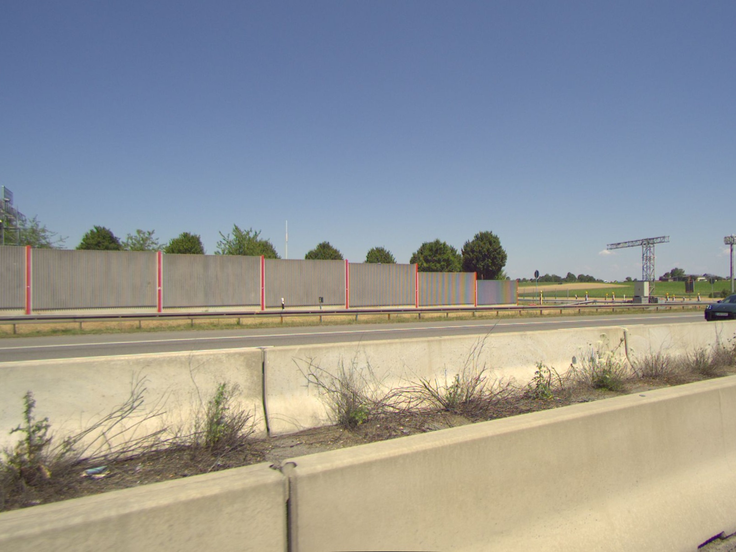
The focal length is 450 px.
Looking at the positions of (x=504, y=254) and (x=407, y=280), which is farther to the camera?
(x=504, y=254)

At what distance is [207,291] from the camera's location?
2807cm

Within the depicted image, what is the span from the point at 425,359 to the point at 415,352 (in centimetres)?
16

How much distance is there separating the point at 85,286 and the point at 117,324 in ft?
28.7

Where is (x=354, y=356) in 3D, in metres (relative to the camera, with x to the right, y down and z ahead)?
(-0.14, 0.85, 4.99)

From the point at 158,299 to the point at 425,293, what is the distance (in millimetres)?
18890

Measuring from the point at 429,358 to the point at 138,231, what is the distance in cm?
5782

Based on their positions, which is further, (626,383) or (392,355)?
(626,383)

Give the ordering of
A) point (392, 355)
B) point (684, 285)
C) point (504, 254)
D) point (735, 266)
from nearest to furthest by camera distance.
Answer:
point (392, 355) → point (735, 266) → point (684, 285) → point (504, 254)

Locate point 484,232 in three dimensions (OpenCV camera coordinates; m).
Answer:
(18.25, -6.49, 70.06)

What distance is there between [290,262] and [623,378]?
25.6 meters

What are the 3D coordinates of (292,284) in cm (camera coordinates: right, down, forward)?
(-504, 59, 3063)

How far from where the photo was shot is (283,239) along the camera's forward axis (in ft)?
133

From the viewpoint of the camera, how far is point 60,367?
345 inches

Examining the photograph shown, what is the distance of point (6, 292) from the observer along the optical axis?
23616 millimetres

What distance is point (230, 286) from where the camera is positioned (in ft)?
94.2

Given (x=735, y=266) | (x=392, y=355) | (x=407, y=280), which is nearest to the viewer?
(x=392, y=355)

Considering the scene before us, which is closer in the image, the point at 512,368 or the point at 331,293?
the point at 512,368

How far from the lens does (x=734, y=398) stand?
10.3 ft

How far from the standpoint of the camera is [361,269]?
33.1m

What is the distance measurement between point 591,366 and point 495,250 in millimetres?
64737

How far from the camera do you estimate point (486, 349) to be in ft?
19.5

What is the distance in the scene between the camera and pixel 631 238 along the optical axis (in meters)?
46.0
